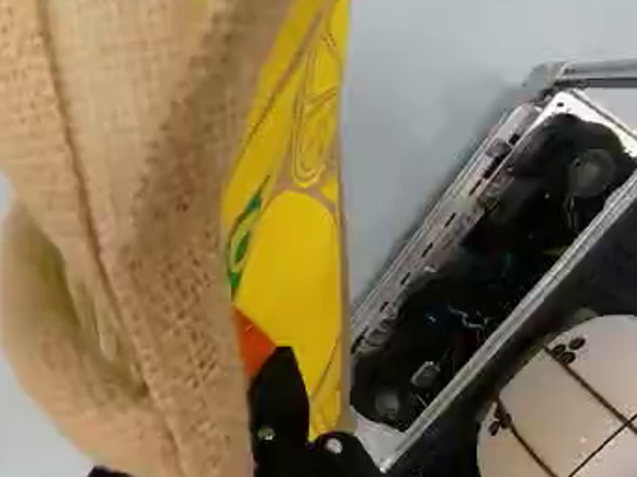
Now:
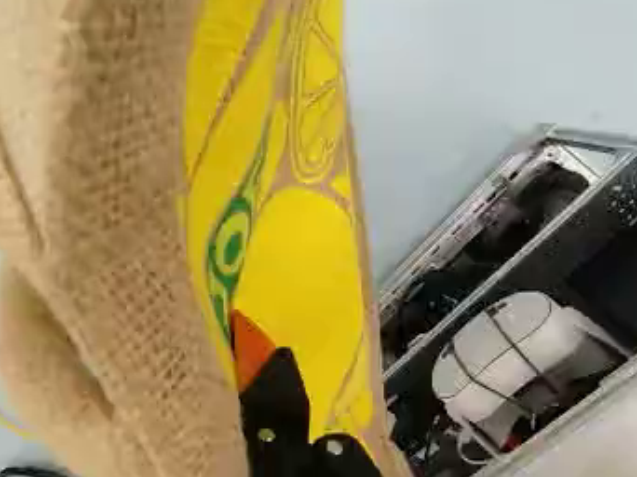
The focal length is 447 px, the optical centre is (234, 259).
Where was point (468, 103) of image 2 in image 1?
[441, 52]
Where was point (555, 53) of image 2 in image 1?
out of view
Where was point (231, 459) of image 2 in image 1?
moved
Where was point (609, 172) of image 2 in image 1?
out of view
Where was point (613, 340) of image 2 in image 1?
out of view
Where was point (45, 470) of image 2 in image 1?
out of view
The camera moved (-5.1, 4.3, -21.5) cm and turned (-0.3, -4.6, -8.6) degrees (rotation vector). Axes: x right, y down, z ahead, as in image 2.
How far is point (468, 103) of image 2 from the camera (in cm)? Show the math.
In image 1: (441, 52)
Lens distortion: small
With the camera's turn undone = (441, 52) rotated by (0.3, 4.6, 8.6) degrees = (518, 77)
Parallax in x = 518 - 468 = 50 px
Pixels from centre = 518 - 234 = 284 px
Depth = (focal length * move right - pixels from centre * move ahead) / parallax = (447 * (-5.1) - 284 * (-21.5)) / 50 = (-2279.7 - (-6106)) / 50 = 3826.3 / 50 = 76.5 cm
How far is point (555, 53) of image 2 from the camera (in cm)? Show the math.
In image 1: out of view, so can't triangulate
Depth ~ 72.8 cm
